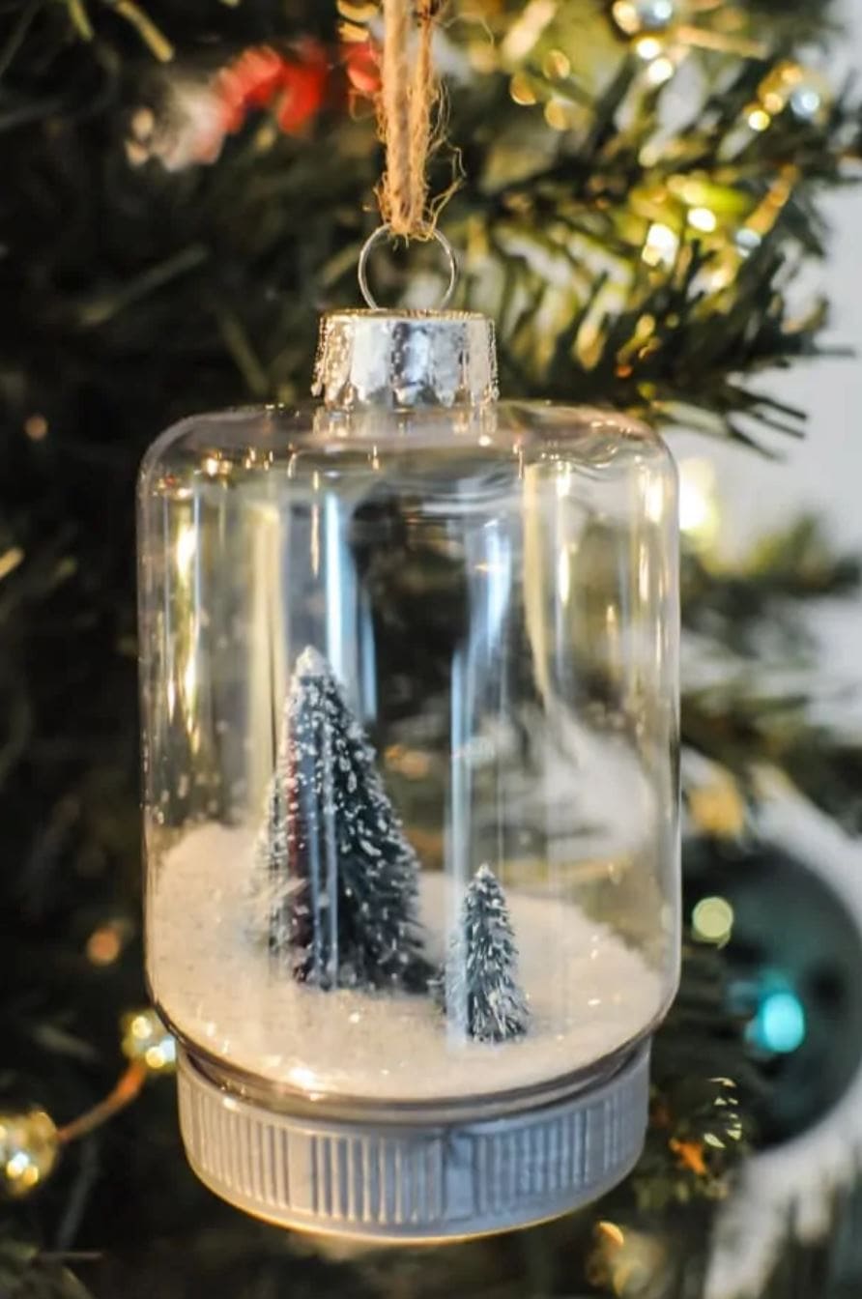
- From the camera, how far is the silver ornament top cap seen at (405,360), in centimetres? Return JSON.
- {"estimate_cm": 26.0}
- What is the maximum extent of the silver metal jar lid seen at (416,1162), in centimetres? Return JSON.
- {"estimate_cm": 5.3}
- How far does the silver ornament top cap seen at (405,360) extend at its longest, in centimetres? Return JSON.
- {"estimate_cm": 2.2}
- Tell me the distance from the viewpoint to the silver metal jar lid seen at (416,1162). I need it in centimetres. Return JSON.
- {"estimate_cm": 25.2}
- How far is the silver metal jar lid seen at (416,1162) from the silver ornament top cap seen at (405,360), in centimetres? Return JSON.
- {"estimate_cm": 9.6}
